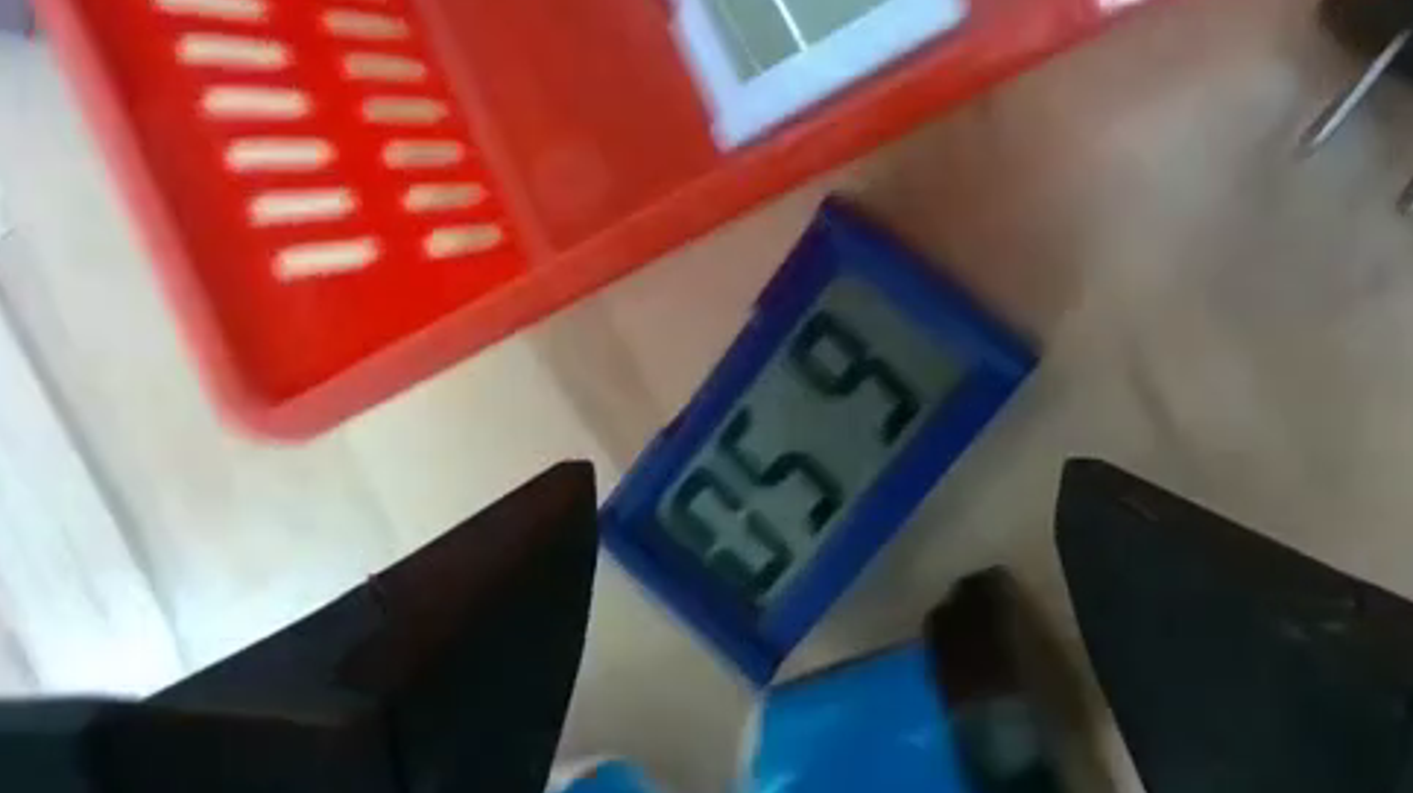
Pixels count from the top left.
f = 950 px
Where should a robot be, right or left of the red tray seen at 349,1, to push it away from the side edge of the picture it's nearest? left
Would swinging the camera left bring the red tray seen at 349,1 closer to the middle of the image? yes
